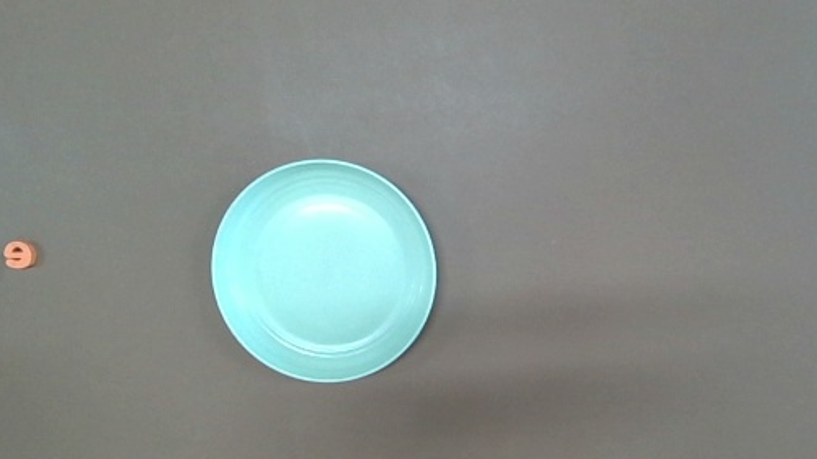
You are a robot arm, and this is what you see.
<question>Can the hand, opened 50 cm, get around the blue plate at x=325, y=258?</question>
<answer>Yes</answer>
